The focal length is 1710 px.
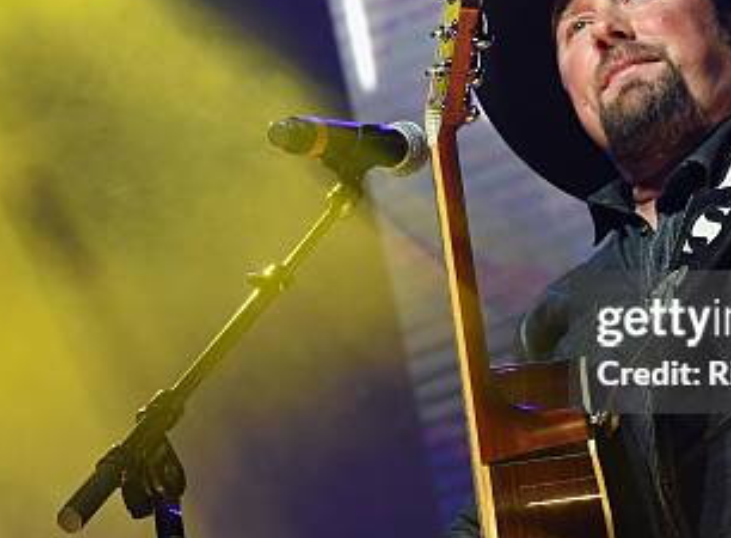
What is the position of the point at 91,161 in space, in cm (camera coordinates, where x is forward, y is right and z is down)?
(485, -77, -30)

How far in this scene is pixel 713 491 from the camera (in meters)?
2.44

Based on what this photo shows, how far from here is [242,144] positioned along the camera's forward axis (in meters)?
4.71

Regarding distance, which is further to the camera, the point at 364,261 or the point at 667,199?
the point at 364,261

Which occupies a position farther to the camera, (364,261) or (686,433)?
(364,261)

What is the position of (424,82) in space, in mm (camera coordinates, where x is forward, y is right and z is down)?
(4348, 149, -475)

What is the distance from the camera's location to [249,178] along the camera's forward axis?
15.4 feet

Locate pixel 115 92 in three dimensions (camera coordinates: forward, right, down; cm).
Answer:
(488, -71, -50)

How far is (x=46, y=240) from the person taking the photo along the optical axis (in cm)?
485

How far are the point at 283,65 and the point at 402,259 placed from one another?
2.20 feet

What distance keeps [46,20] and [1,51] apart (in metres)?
0.16

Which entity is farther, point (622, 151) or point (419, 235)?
point (419, 235)

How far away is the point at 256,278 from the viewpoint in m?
2.82

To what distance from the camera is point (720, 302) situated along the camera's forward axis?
2.58m

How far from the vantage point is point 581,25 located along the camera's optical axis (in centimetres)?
307

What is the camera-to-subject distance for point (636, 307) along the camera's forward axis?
2763 millimetres

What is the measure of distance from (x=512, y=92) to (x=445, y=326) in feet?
3.94

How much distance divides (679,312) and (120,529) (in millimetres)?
2374

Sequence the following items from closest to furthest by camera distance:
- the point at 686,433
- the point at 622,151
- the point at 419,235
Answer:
the point at 686,433, the point at 622,151, the point at 419,235

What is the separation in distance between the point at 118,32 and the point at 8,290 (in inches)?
31.3

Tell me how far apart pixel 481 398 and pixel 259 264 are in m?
2.31

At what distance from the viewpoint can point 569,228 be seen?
4122mm

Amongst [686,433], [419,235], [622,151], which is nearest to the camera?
[686,433]
